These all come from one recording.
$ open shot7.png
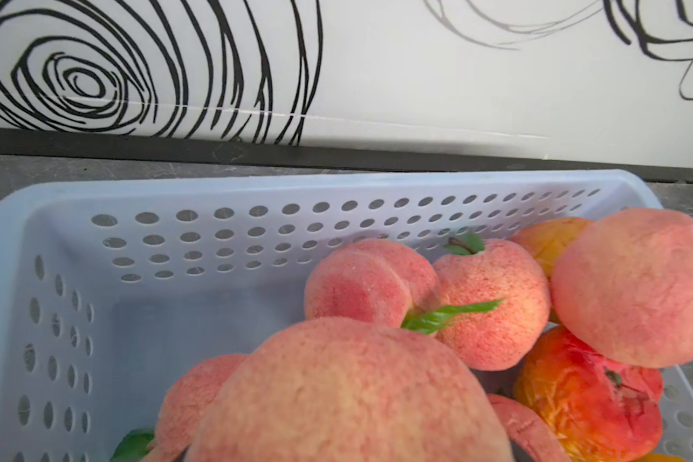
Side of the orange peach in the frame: right.
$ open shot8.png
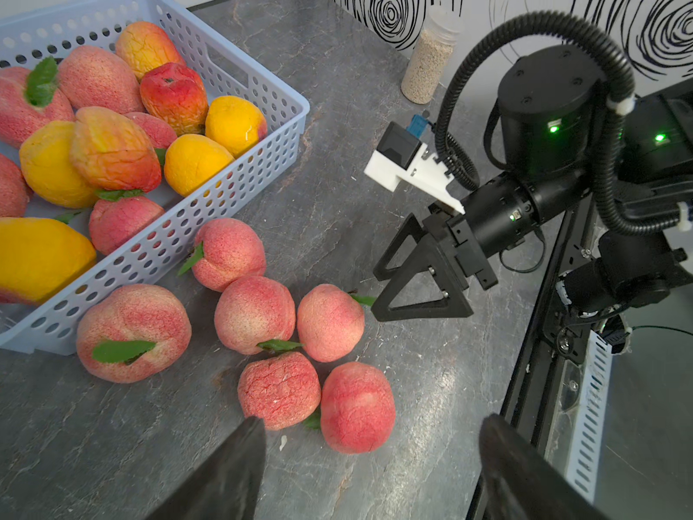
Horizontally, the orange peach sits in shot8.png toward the left.
